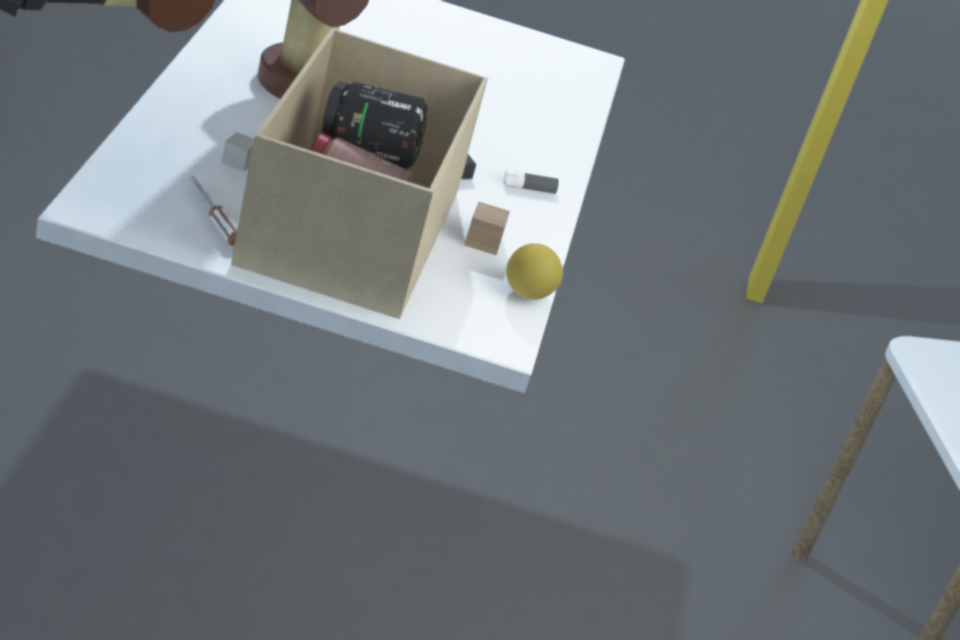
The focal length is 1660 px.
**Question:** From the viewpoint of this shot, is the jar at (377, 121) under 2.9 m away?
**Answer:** Yes

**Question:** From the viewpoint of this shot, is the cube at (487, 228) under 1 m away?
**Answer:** No

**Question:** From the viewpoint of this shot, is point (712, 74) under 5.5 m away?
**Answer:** Yes

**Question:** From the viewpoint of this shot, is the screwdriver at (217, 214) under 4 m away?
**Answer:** Yes

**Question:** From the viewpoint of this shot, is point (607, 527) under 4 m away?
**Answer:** Yes

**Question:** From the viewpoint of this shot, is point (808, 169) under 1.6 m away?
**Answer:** No

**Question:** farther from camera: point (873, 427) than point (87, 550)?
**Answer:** Yes

